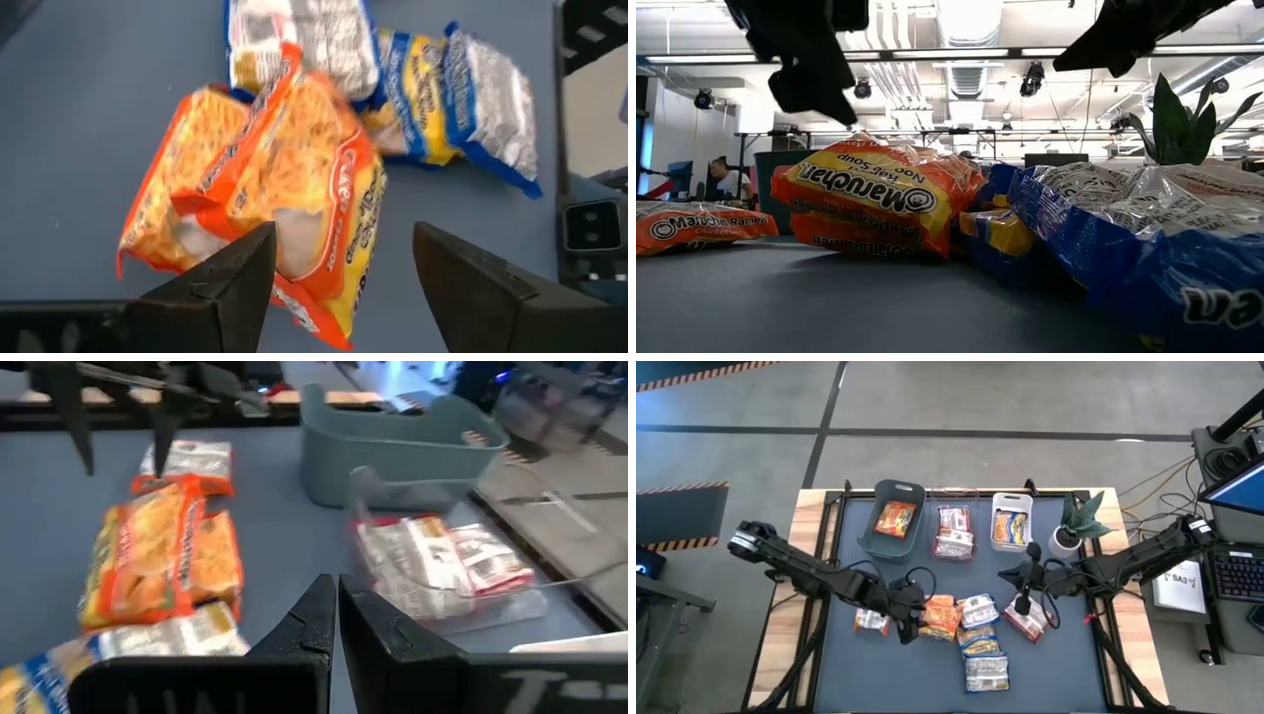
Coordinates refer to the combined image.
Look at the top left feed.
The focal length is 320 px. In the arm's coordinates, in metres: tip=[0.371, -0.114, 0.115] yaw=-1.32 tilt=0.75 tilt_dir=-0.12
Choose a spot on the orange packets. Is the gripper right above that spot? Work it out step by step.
Orange packets: at (266, 186)
Going straight down, the gripper lands at: (320, 245)
Error right in the image ≈ -0.024 m
Error up in the image ≈ 0.022 m
Image right, in the arm's axes = (cos(yaw), sin(yaw)) = (cos(-1.32), sin(-1.32)) = (0.248, -0.969)
Image up, in the arm's axes = (-sin(yaw), cos(yaw)) = (0.969, 0.248)
Move = error right × image right + error up × image up = -0.024 × (0.248, -0.969) + 0.022 × (0.969, 0.248) = (0.015, 0.029) m
Goal = tip + move = (0.371, -0.114) + (0.015, 0.029) = (0.386, -0.085) m
Length of the move = √(0.015² + 0.029²) = 0.033 m
Lined up (within 0.02 m)? 0.033 ≥ 0.02, so no
